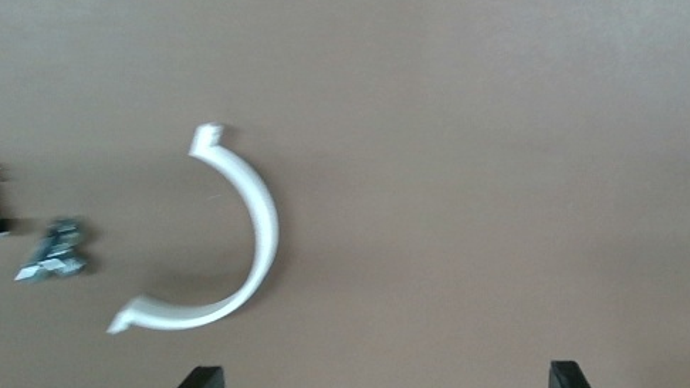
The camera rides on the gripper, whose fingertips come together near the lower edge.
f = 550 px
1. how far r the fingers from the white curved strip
approximately 390 mm
